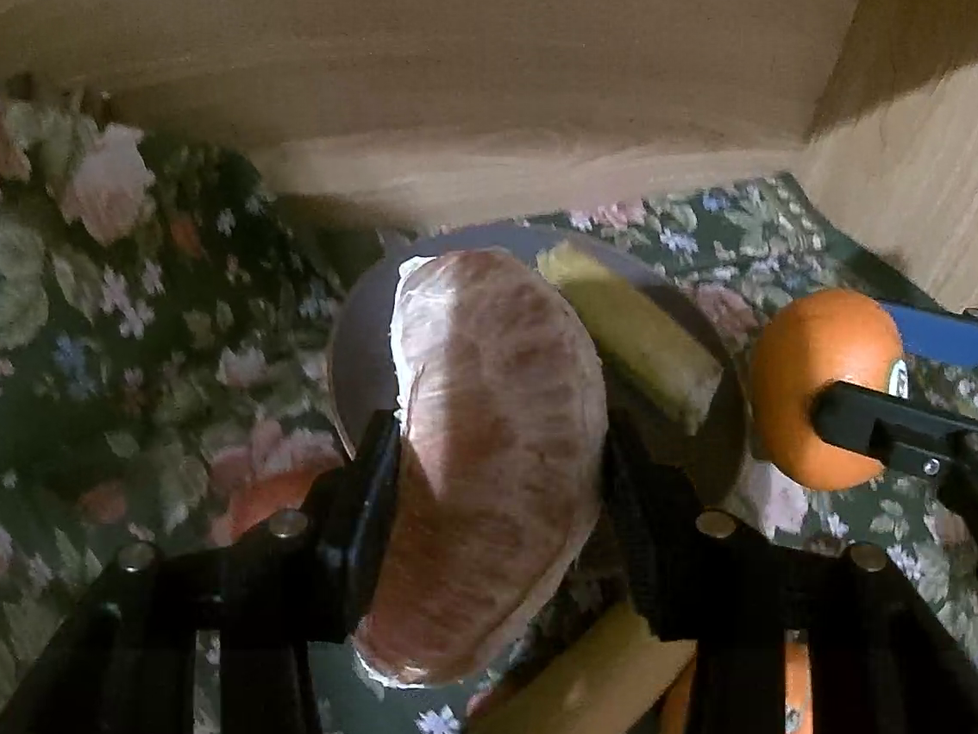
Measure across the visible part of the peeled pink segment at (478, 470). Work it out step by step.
Real size ≈ 4.2 cm
Edges: (401, 462), (600, 485)
Size in pixels = √((600 - 401)² + (485 - 462)²) = 200 px
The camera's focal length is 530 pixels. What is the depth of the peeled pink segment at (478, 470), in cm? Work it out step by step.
Depth = focal length · real size / size in pixels = 530 · 4.2 / 200 = 11.1 cm
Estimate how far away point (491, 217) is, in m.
0.34
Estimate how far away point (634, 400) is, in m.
0.24
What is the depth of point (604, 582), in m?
0.18
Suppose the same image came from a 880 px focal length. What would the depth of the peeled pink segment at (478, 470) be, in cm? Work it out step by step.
Depth = focal length · real size / size in pixels = 880 · 4.2 / 200 = 18.5 cm
